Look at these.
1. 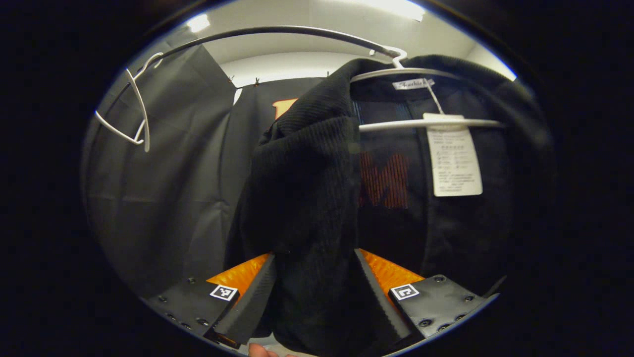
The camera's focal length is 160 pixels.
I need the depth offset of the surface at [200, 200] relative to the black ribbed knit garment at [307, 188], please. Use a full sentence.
Relative to the camera, the surface at [200, 200] is deeper than the black ribbed knit garment at [307, 188] by 56.2 centimeters.
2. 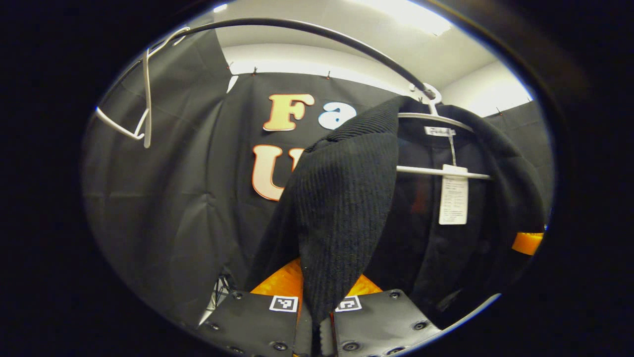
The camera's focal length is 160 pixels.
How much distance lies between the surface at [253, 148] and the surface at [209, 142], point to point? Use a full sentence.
Measured in 3D, the distance from the surface at [253, 148] to the surface at [209, 142] is 28.4 centimeters.
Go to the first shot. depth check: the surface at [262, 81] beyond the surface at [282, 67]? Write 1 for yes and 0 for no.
0
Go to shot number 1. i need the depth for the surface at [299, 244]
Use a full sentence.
The range from the camera to the surface at [299, 244] is 11.4 centimeters.
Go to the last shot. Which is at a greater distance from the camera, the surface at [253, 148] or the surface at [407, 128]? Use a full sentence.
Ranking the surface at [253, 148] and the surface at [407, 128] by depth, the farther comes out as the surface at [253, 148].
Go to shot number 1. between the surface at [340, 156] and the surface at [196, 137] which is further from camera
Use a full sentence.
Of the surface at [340, 156] and the surface at [196, 137], the one sitting further away is the surface at [196, 137].
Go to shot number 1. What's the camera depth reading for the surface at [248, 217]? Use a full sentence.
The photo places the surface at [248, 217] at a depth of 12.9 centimeters.
